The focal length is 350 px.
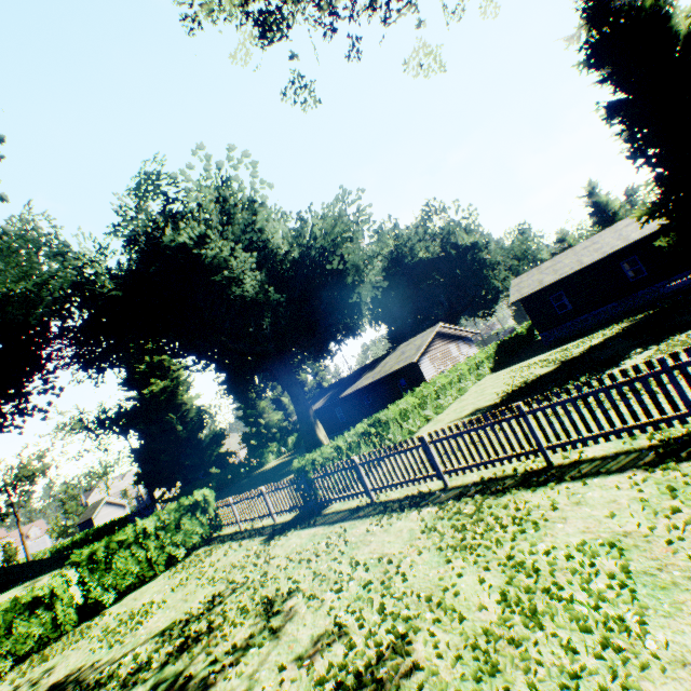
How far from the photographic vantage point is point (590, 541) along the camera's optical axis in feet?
14.9

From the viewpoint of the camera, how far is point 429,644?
13.5ft

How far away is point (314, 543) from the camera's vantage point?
29.6ft

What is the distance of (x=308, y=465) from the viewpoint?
11.7 m

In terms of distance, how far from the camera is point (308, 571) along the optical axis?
7586 millimetres

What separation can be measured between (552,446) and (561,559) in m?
3.22

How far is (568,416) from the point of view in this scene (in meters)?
7.00

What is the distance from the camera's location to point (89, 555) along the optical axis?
1221cm

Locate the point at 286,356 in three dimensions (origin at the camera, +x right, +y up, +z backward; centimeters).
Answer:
(-576, -111, -3384)

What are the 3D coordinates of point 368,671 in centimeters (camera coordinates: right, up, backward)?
(28, -390, -414)

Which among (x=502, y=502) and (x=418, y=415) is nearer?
(x=502, y=502)

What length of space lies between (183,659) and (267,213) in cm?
2546

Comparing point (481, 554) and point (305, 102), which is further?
point (305, 102)

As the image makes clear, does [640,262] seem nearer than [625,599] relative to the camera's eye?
No

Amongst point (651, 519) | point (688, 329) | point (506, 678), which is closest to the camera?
point (506, 678)

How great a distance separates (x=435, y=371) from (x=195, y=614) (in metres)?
25.4

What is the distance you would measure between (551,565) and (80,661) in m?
11.3

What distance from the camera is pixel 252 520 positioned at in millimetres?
14156

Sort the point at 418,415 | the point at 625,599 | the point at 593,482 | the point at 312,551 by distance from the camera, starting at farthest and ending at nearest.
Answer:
the point at 418,415 > the point at 312,551 > the point at 593,482 > the point at 625,599

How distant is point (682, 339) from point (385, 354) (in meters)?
26.8

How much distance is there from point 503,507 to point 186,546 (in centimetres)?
1330

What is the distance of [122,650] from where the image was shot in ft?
26.4

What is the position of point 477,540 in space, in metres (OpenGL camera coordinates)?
(2.21, -3.25, -5.76)
